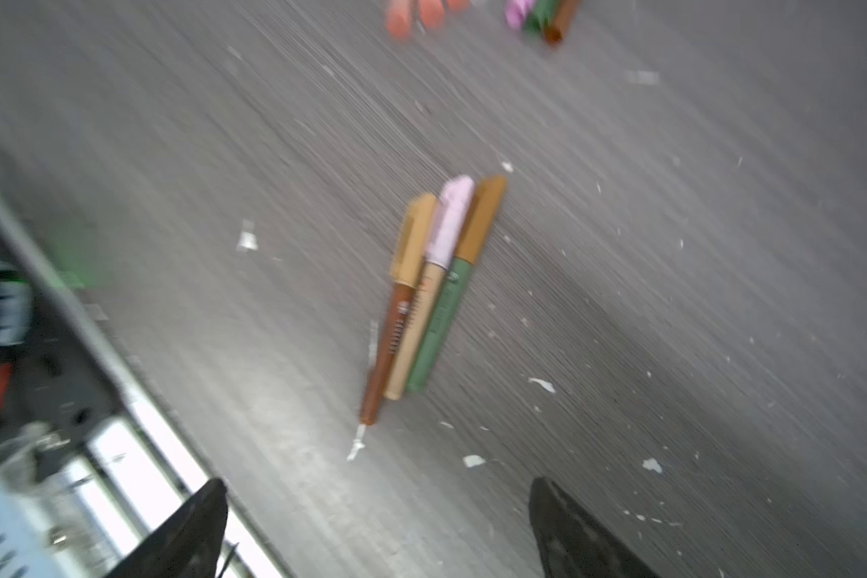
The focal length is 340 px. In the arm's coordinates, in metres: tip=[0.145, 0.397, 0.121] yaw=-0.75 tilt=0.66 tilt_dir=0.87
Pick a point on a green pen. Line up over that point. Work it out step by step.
Green pen: pixel (488, 195)
Spot straight below the gripper: (396, 429)
Error right in the picture ≈ 0.059 m
Error up in the picture ≈ 0.134 m
Picture right, in the arm's axes = (cos(yaw), sin(yaw)) = (cos(-0.75), sin(-0.75)) = (0.732, -0.682)
Picture up, in the arm's axes = (-sin(yaw), cos(yaw)) = (0.682, 0.732)
Move = error right * picture right + error up * picture up = 0.059 * (0.732, -0.682) + 0.134 * (0.682, 0.732) = (0.135, 0.058) m
Goal = tip + move = (0.145, 0.397) + (0.135, 0.058) = (0.280, 0.455) m
Length of the move = sqrt(0.135^2 + 0.058^2) = 0.147 m
Lined up before moving (within 0.02 m)? 0.147 >= 0.02, so no
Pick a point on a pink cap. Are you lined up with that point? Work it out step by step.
Pink cap: pixel (458, 189)
Spot straight below the gripper: (396, 429)
Error right in the picture ≈ 0.040 m
Error up in the picture ≈ 0.139 m
Picture right, in the arm's axes = (cos(yaw), sin(yaw)) = (cos(-0.75), sin(-0.75)) = (0.732, -0.682)
Picture up, in the arm's axes = (-sin(yaw), cos(yaw)) = (0.682, 0.732)
Move = error right * picture right + error up * picture up = 0.040 * (0.732, -0.682) + 0.139 * (0.682, 0.732) = (0.124, 0.074) m
Goal = tip + move = (0.145, 0.397) + (0.124, 0.074) = (0.269, 0.471) m
Length of the move = sqrt(0.124^2 + 0.074^2) = 0.144 m
Lined up (within 0.02 m)? 0.144 >= 0.02, so no
